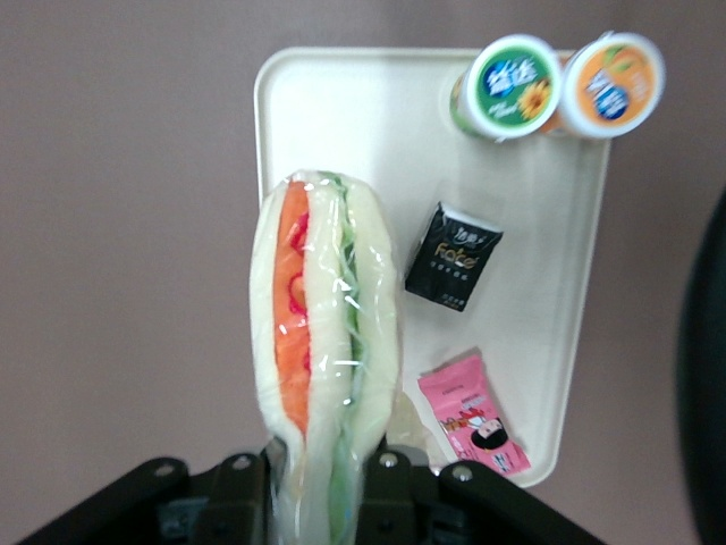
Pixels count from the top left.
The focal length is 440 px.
estimated depth of the pink snack packet at (472, 413): 36.5 centimeters
estimated depth of the sandwich at (327, 342): 12.6 centimeters
estimated depth of the tray at (329, 107): 33.3 centimeters
estimated depth of the black packet at (454, 256): 33.5 centimeters
estimated depth of the spot at (499, 394): 39.9 centimeters
estimated depth of the spot at (448, 148): 33.9 centimeters
camera range to the spot at (200, 69): 33.0 centimeters
measured distance the spot at (499, 394) to the sandwich at (327, 342): 31.7 centimeters
